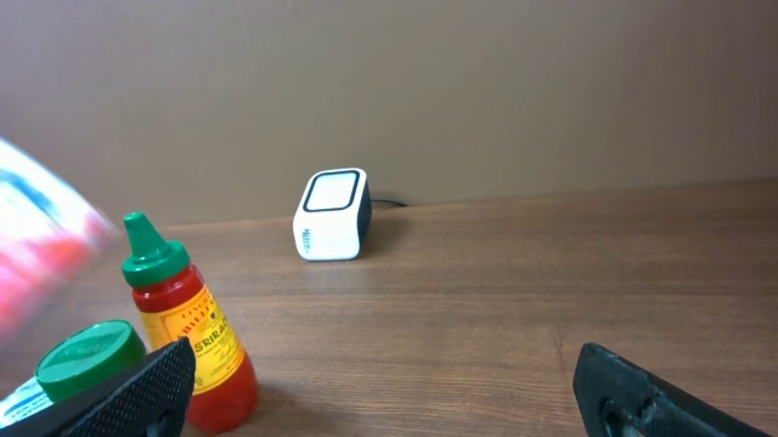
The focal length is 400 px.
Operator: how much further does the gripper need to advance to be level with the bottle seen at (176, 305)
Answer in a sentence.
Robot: Along the gripper's pointing direction, the bottle seen at (176, 305) lies ahead of the fingertips by 142 millimeters.
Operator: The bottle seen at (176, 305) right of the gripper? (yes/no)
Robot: no
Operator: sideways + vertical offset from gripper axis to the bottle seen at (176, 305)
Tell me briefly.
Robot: You'd move 140 millimeters left and 91 millimeters down.
